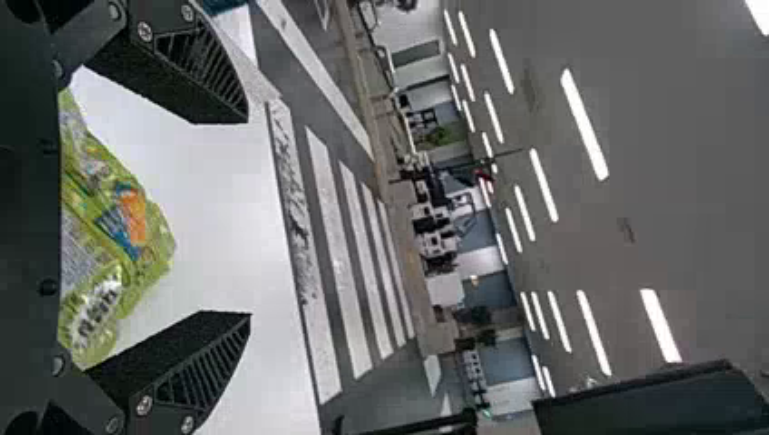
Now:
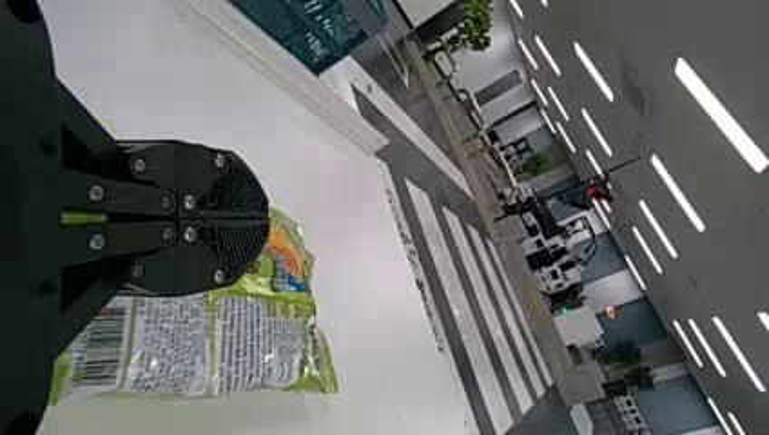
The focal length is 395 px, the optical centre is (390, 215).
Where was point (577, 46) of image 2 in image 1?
[493, 34]
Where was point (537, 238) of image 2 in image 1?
[426, 205]
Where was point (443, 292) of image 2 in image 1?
[326, 244]
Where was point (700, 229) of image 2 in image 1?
[554, 220]
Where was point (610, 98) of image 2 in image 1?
[510, 90]
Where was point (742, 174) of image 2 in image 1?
[590, 181]
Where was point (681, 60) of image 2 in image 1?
[567, 71]
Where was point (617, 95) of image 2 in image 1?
[517, 89]
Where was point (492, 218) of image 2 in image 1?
[387, 180]
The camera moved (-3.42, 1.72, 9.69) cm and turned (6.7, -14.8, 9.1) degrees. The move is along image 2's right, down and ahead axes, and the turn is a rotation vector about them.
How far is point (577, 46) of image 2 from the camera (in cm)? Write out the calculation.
Match in image 1: (493, 34)
Lens distortion: small
Without the rotation = (493, 34) rotated by (-6.7, 14.8, -9.1) degrees = (574, 50)
Shift in y = 50 - 46 = 4 px, too small to triangulate
Depth ≈ 672.3 cm
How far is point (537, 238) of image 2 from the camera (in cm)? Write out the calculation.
Match in image 1: (426, 205)
Lens distortion: small
Without the rotation = (426, 205) rotated by (-6.7, 14.8, -9.1) degrees = (535, 238)
Shift in x = 535 - 537 = -2 px, too small to triangulate
Depth ≈ 900.7 cm
